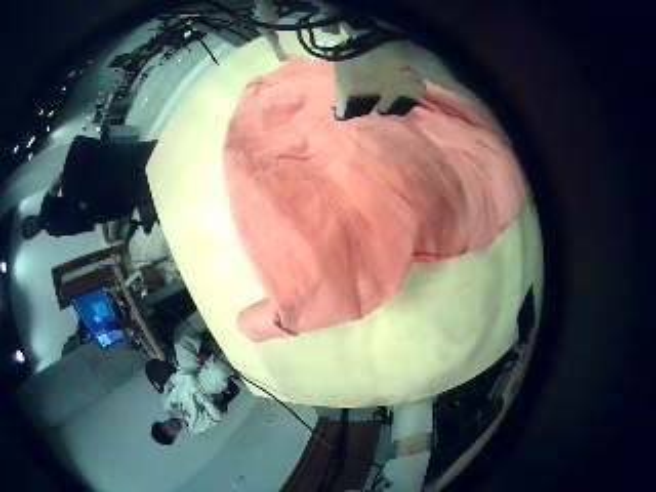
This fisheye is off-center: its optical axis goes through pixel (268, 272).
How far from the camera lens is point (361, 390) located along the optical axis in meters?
0.206

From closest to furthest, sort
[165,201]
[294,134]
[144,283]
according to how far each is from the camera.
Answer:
[294,134] < [165,201] < [144,283]

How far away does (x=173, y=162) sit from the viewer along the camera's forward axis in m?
0.255

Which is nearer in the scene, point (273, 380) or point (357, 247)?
point (357, 247)

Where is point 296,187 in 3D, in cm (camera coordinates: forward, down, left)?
(8.8, -5.4, -1.8)

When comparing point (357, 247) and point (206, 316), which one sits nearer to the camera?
point (357, 247)

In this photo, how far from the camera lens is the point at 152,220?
79.1cm

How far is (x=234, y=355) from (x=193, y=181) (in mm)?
403

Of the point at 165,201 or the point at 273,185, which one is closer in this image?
the point at 273,185

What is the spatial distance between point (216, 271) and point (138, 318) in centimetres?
89.2

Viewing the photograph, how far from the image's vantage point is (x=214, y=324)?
0.353m

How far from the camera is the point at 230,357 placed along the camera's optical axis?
14.68 inches

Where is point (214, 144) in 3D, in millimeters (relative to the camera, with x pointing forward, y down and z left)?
(195, -210, 88)

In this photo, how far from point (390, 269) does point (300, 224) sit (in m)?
0.081

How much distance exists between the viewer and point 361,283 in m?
0.105

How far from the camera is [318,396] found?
263mm

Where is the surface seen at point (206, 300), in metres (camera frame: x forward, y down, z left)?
(0.335, 0.063, 0.143)

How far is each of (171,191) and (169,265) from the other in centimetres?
205.3

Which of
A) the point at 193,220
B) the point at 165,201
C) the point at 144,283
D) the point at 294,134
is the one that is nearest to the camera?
the point at 294,134

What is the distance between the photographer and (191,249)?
0.988 ft

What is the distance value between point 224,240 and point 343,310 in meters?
0.208

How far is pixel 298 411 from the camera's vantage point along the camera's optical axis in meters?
1.317

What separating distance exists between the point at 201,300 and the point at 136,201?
2.261ft
